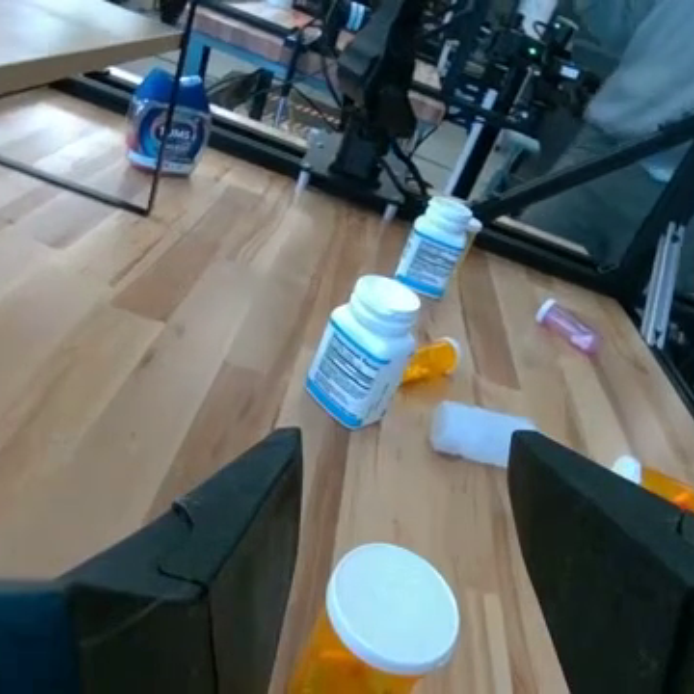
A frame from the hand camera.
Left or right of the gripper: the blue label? Left
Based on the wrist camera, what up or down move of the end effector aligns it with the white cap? 3.6 inches down
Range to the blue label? 14.1 inches
